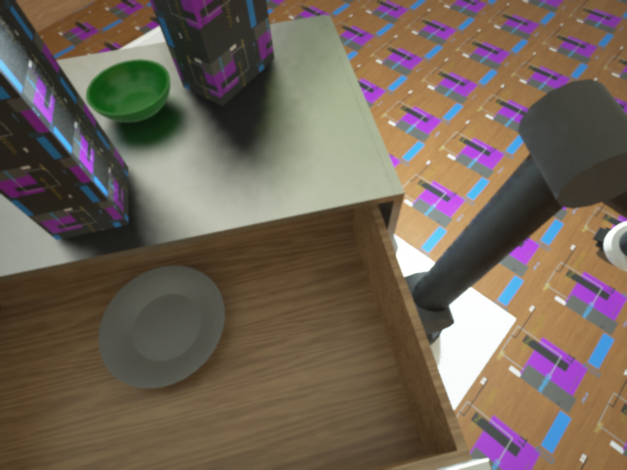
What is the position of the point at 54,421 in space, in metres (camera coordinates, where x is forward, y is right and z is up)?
(0.435, -0.283, -0.204)

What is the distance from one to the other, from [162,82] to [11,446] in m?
0.422

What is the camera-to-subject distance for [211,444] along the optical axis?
0.417 metres

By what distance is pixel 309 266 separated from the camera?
517 millimetres

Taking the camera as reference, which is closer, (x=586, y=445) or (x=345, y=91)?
(x=345, y=91)

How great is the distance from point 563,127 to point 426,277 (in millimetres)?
335

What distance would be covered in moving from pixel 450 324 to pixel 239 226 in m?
0.505

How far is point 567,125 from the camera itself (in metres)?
0.370

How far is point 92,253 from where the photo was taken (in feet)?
1.141

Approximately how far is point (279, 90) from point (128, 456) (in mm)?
422

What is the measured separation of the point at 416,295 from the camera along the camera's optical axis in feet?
2.272

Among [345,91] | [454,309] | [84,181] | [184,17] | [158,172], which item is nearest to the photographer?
[84,181]

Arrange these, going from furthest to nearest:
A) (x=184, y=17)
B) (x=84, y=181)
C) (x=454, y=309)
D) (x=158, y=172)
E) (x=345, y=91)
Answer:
(x=454, y=309)
(x=345, y=91)
(x=158, y=172)
(x=184, y=17)
(x=84, y=181)

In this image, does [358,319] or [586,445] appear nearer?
[358,319]

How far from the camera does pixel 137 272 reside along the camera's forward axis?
20.25 inches

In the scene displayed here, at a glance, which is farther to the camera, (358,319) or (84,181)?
(358,319)

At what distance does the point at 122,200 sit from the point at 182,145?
0.086 meters

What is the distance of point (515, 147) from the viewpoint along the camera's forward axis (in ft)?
7.017

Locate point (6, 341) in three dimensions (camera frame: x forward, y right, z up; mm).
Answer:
(484, -372, -129)

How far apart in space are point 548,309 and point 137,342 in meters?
1.710

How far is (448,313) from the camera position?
691 millimetres

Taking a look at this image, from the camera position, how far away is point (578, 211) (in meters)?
1.920

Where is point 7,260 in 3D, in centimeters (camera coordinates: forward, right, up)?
(34.7, -26.7, -2.3)
